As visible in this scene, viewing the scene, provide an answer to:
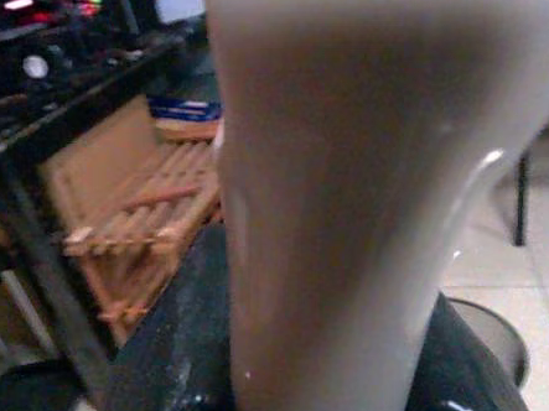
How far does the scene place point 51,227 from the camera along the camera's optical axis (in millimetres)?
926

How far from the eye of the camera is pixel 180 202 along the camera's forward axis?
97.7 centimetres

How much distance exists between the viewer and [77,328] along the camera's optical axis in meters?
0.990

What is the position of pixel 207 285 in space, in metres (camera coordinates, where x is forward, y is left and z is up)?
(0.067, 0.009, -0.011)

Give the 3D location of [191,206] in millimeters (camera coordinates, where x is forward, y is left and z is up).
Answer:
(955, 158, -1)

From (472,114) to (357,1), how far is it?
0.056 feet

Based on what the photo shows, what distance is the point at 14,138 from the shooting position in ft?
2.818

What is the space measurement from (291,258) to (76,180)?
3.357 feet

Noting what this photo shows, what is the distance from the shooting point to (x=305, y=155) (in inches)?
2.22

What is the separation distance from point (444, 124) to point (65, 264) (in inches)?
38.90

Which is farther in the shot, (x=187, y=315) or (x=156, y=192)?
(x=156, y=192)

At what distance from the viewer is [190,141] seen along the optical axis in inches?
49.40

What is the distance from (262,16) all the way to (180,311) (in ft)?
0.120

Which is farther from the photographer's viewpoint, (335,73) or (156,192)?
(156,192)

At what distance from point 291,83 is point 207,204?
0.945m

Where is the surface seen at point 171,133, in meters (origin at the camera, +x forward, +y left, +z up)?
(1.305, 0.269, 0.189)

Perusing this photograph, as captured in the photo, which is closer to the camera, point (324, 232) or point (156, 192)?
point (324, 232)

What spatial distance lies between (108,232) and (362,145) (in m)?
0.948

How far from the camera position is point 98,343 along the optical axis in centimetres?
100.8

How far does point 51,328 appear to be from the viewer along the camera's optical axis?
1.109m

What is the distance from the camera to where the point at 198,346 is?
0.060m
